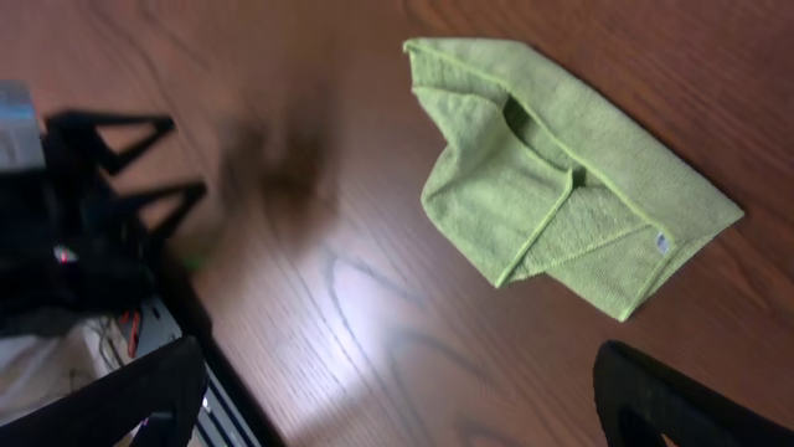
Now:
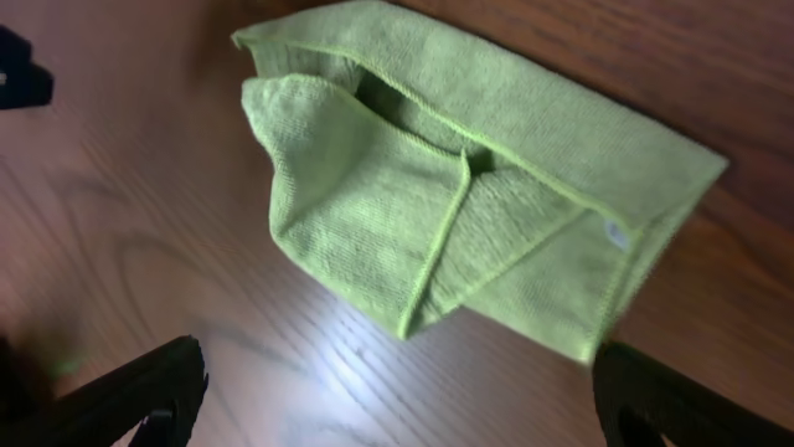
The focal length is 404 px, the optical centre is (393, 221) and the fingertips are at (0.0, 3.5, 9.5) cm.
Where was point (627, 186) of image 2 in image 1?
[679, 217]
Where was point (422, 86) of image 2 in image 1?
[549, 118]
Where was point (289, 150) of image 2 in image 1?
[464, 148]
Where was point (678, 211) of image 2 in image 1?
[704, 238]
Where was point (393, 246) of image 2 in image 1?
[506, 224]
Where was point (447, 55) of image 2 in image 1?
[571, 99]
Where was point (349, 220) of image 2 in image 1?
[476, 200]
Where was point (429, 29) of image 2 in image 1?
[562, 77]
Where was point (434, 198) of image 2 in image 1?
[543, 197]
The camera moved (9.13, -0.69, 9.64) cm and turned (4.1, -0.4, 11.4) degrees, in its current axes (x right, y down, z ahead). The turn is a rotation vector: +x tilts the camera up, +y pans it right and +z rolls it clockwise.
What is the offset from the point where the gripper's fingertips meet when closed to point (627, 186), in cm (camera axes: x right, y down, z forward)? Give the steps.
Same point in image 1: (679, 217)
Lens distortion: small
Corrected for the turn = (679, 217) rotated by (-4.1, 0.4, -11.4) degrees = (679, 189)
Disparity in x = 679 - 627 = 52 px
Pixels from centre = 679 - 393 = 286 px
Depth = (focal length * move right - pixels from centre * move ahead) / disparity = (404 * 9.13 - 286 * 9.64) / 52 = (3688.52 - 2757.04) / 52 = 931.48 / 52 = 17.9 cm
Right of the camera = (x - centre x) * depth / focal length = (627 - 393) * 17.9 / 404 = 10.4 cm
Down from the camera = (y - centre y) * depth / focal length = (186 - 221) * 17.9 / 404 = -1.6 cm
Offset = (right, down, depth) - fingertips = (10.4, -1.6, 17.9) - (0.0, 3.5, 9.5) = (10.4, -5.1, 8.4) cm
Between the fingers? no
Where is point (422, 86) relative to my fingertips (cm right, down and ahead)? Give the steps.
Same point in image 1: (549, 118)
Lens distortion: small
Corrected for the turn = (549, 118) rotated by (-4.1, 0.4, -11.4) degrees = (529, 119)
Disparity in x = 529 - 422 = 107 px
Pixels from centre = 529 - 393 = 136 px
Depth = (focal length * move right - pixels from centre * move ahead) / disparity = (404 * 9.13 - 136 * 9.64) / 107 = (3688.52 - 1311.04) / 107 = 2377.48 / 107 = 22.2 cm
Right of the camera = (x - centre x) * depth / focal length = (422 - 393) * 22.2 / 404 = 1.6 cm
Down from the camera = (y - centre y) * depth / focal length = (86 - 221) * 22.2 / 404 = -7.4 cm
Offset = (right, down, depth) - fingertips = (1.6, -7.4, 22.2) - (0.0, 3.5, 9.5) = (1.6, -10.9, 12.7) cm
Between the fingers? no
